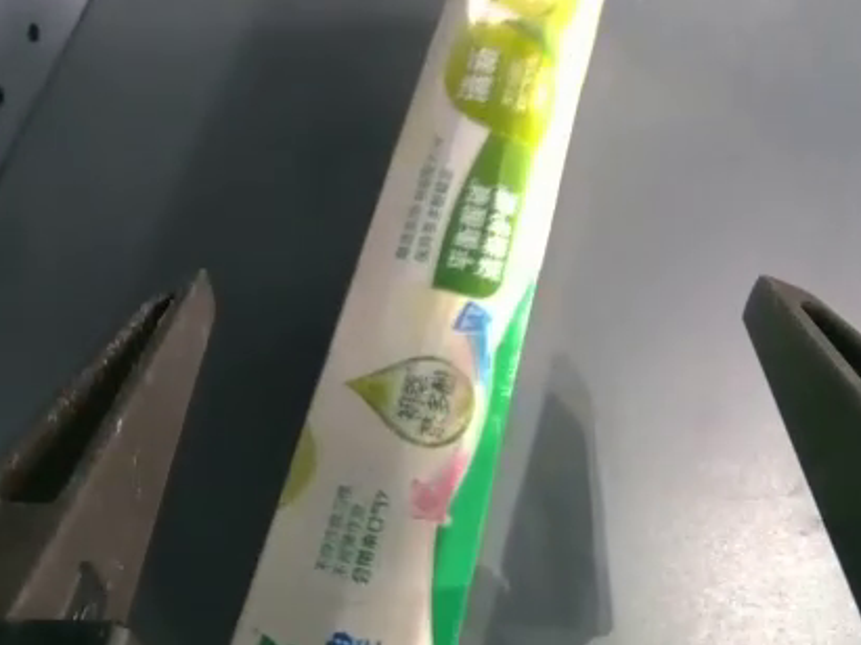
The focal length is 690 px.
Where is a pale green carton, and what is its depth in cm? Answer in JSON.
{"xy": [367, 564], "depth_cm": 11.6}
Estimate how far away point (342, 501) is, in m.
0.120
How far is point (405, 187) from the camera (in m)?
0.143
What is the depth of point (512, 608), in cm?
16.3
